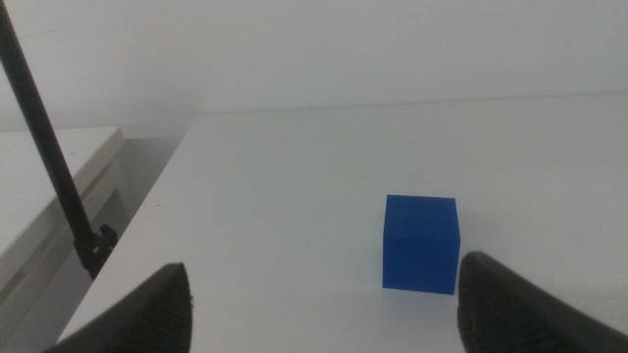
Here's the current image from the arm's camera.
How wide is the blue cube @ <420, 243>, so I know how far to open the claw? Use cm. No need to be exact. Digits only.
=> 5
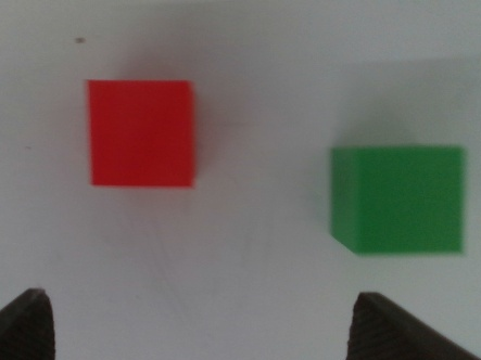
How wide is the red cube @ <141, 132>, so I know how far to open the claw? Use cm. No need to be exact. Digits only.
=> 5
